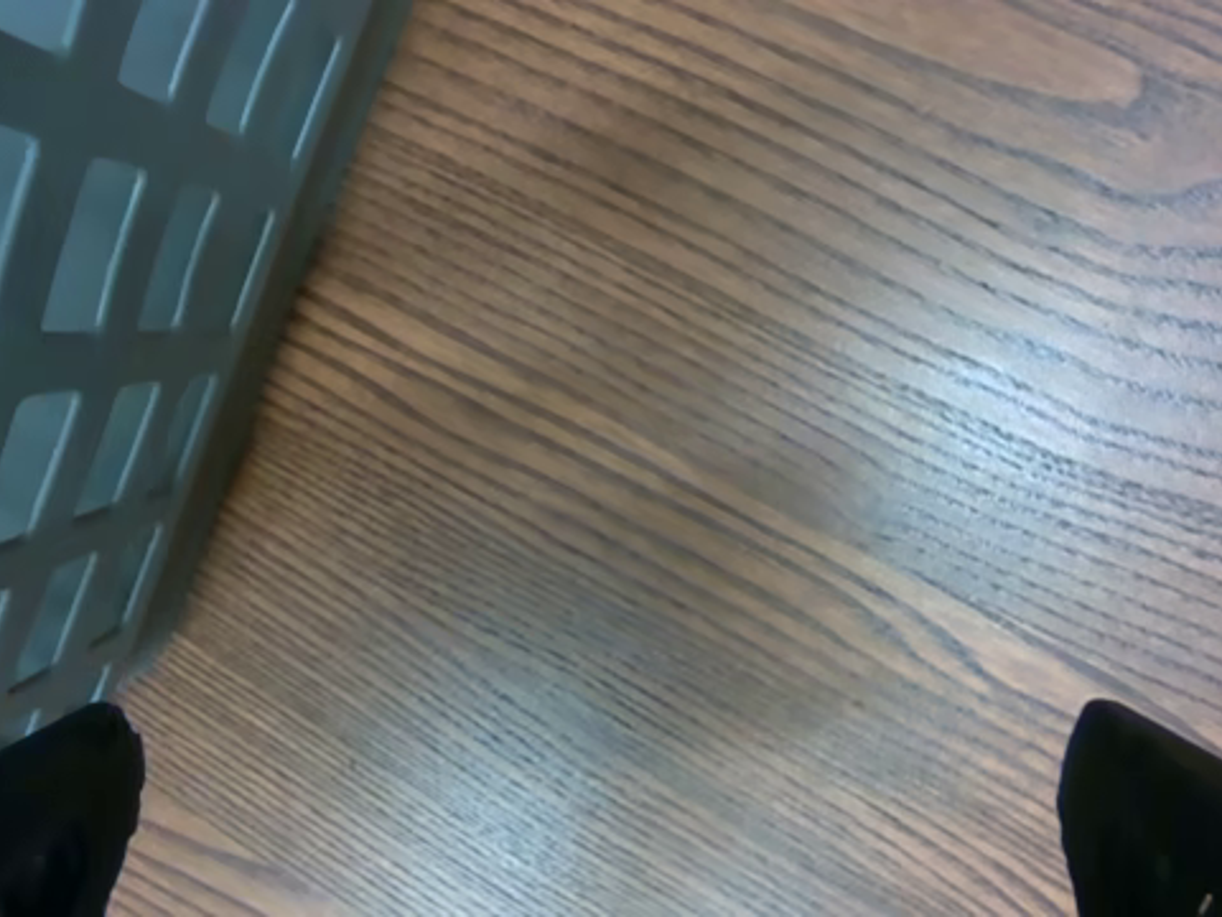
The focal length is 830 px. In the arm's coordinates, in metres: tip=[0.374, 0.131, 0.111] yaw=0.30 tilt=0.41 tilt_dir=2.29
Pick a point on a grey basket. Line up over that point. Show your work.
Grey basket: pixel (52, 164)
Spot straight below the gripper: (658, 554)
Gap right in the picture ≈ -0.084 m
Gap up in the picture ≈ 0.075 m
Picture right, in the arm's axes = (cos(yaw), sin(yaw)) = (cos(0.30), sin(0.30)) = (0.955, 0.296)
Picture up, in the arm's axes = (-sin(yaw), cos(yaw)) = (-0.296, 0.955)
Move = gap right · picture right + gap up · picture up = -0.084 · (0.955, 0.296) + 0.075 · (-0.296, 0.955) = (-0.102, 0.047) m
Target = tip + move = (0.374, 0.131) + (-0.102, 0.047) = (0.272, 0.178) m
Distance to move = √((-0.102)² + 0.047²) = 0.112 m
Already lined up (within 0.02 m)? 0.112 ≥ 0.02, so no
